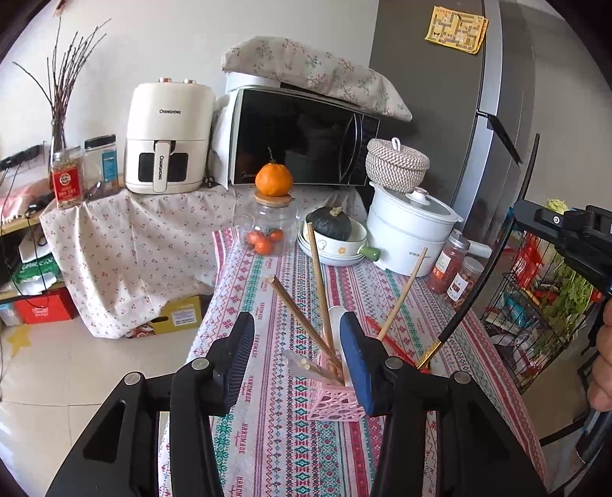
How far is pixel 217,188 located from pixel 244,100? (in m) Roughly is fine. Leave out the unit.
0.26
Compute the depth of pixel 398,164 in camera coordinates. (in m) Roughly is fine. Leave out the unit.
0.51
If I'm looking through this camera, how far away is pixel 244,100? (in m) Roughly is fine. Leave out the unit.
0.46
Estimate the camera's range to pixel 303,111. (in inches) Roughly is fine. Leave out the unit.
22
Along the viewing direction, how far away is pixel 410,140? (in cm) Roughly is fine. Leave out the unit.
78
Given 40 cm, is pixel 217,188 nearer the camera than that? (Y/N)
N
